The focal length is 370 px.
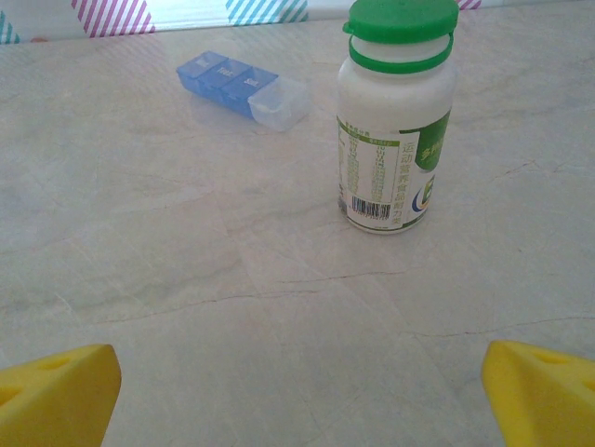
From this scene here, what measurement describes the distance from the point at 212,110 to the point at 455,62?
0.683 feet

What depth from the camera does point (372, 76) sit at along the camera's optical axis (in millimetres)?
138

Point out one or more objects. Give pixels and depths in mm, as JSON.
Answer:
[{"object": "green-capped bottle", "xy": [395, 140], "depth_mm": 151}]

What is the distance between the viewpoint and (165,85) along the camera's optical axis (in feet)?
1.090

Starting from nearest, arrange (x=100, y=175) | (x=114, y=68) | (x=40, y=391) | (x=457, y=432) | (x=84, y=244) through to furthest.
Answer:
(x=40, y=391) < (x=457, y=432) < (x=84, y=244) < (x=100, y=175) < (x=114, y=68)

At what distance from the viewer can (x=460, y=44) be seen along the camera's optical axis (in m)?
0.327

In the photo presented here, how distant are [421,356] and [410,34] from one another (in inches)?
5.03

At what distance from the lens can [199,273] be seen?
0.649ft

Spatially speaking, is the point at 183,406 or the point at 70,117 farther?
the point at 70,117

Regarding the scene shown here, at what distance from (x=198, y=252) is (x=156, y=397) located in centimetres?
7.7

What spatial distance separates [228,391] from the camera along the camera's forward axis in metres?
0.157

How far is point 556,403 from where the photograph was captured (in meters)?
0.069

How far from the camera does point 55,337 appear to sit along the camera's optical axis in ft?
0.596

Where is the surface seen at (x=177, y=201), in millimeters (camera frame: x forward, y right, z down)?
(235, -75, -15)

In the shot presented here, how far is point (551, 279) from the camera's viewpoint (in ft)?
0.572

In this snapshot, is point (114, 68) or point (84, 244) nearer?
point (84, 244)

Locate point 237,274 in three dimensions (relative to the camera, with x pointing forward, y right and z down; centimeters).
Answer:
(19.5, -3.0, 2.6)

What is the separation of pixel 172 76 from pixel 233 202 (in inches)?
7.27
